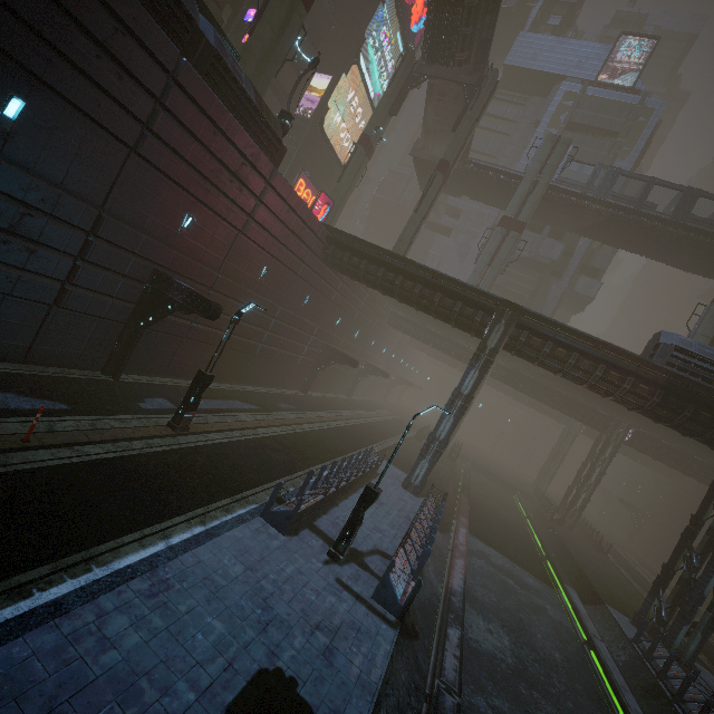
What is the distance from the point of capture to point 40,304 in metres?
12.1

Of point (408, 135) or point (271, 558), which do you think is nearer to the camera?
point (271, 558)

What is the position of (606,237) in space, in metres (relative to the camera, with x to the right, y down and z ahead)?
(23.46, -11.29, 33.59)

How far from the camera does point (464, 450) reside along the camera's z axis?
52938mm

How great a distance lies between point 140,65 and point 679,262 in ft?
135

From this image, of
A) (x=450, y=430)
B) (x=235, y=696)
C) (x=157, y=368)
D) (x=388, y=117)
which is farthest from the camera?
(x=388, y=117)

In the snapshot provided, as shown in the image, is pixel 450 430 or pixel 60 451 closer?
pixel 60 451

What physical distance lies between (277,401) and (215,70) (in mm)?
18034

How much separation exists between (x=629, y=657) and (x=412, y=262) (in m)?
21.8

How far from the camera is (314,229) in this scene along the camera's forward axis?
74.3ft

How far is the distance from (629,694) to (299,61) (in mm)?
46157

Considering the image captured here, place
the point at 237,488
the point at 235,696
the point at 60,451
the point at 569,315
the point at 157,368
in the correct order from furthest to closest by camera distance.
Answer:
the point at 569,315
the point at 157,368
the point at 237,488
the point at 60,451
the point at 235,696

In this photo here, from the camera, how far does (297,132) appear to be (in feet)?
107

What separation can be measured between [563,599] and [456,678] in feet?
48.2

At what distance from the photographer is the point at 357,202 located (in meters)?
65.8

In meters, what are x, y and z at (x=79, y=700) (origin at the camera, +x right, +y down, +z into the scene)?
(-3.81, 4.72, 4.91)

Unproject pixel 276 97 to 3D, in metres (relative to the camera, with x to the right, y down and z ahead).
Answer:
(-7.26, -23.30, 32.06)

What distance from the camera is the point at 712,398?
1731 centimetres

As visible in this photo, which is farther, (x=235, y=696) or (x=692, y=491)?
(x=692, y=491)

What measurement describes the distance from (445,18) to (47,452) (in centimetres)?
3436

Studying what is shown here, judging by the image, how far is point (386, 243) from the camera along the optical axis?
6266 centimetres

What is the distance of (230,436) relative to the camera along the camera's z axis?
1547cm

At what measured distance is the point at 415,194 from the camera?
58.9 m
